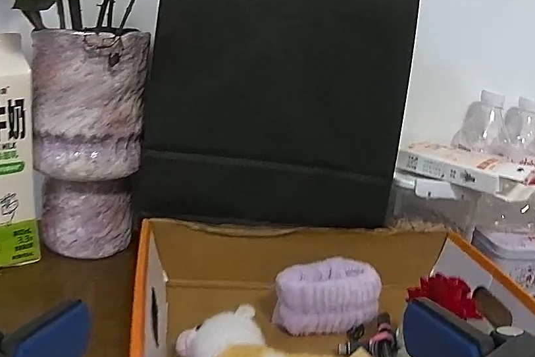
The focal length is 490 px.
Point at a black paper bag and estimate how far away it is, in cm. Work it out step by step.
Pixel: (277, 95)
Edges: (154, 39), (409, 74)
Apparent span = sqrt((409 - 154)^2 + (74 - 39)^2) = 257 px
True span ≈ 24.5 cm
Depth = focal length * true span / apparent span = 490 * 24.5 / 257 = 46.7 cm
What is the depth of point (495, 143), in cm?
58.1
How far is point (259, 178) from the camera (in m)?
0.483
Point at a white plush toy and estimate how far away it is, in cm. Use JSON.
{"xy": [226, 348], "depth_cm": 30.4}
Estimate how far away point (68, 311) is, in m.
0.122
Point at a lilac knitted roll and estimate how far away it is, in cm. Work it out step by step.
Pixel: (328, 297)
Edges: (325, 260), (328, 333)
Apparent span = sqrt((328 - 325)^2 + (333 - 260)^2) = 73 px
True span ≈ 6.5 cm
Depth = focal length * true span / apparent span = 490 * 6.5 / 73 = 43.6 cm
